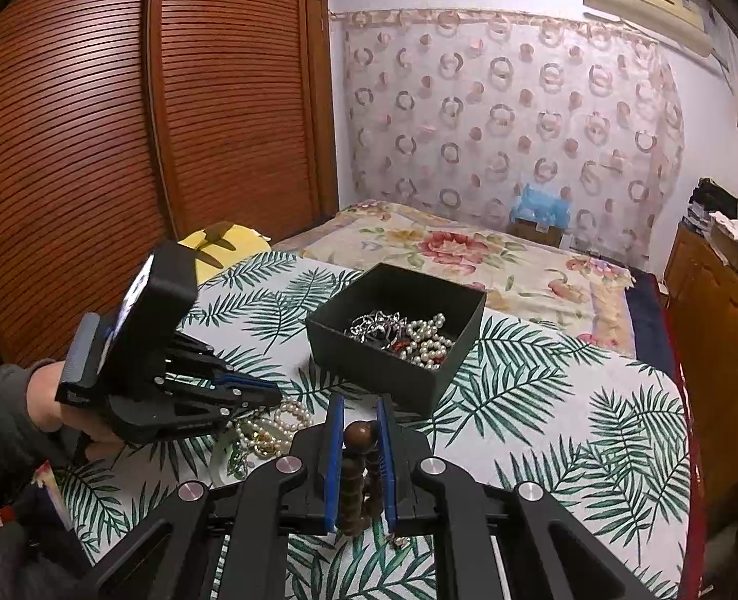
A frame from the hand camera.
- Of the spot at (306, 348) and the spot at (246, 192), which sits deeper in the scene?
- The spot at (246, 192).
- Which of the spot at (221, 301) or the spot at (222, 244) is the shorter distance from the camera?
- The spot at (221, 301).
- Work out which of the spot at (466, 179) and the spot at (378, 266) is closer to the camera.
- The spot at (378, 266).
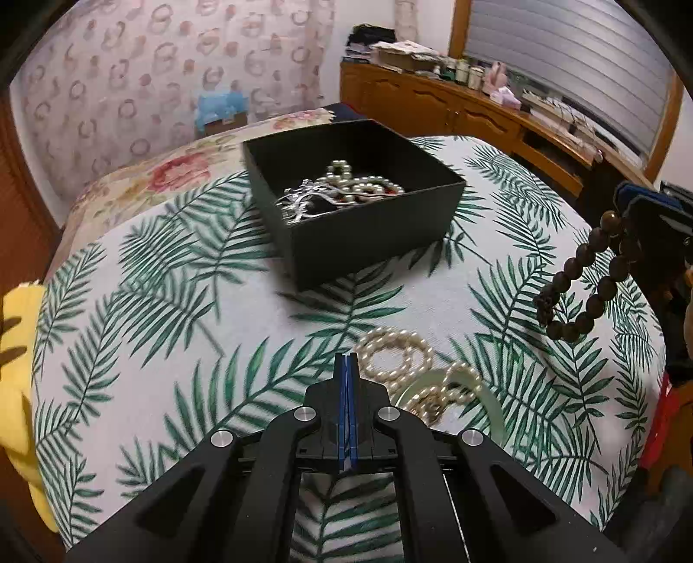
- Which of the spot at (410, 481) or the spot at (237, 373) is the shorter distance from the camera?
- The spot at (410, 481).
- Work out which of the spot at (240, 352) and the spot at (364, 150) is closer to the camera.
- The spot at (240, 352).
